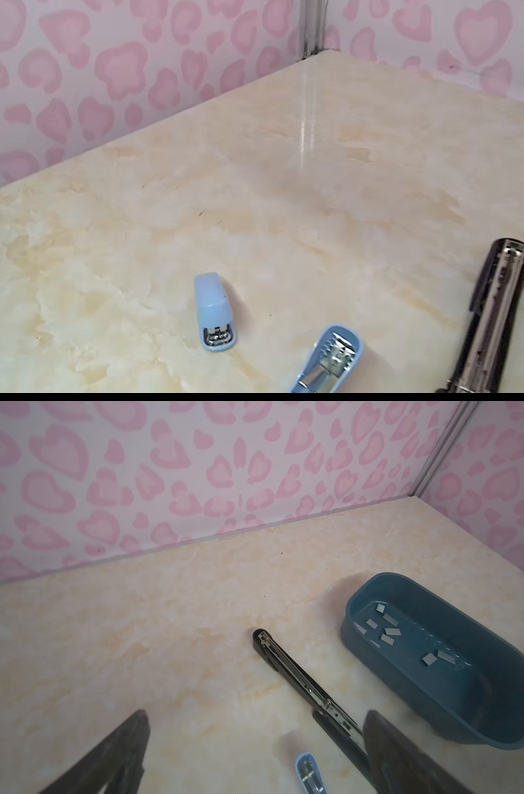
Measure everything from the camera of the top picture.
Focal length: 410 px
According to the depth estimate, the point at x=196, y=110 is 64.5cm from the camera.
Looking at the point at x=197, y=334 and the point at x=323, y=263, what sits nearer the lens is the point at x=197, y=334.
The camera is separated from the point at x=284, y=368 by 29.3cm.
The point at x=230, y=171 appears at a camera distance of 50.1cm.
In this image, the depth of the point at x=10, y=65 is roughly 53.9cm.
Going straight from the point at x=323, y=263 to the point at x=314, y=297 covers 4.1cm.
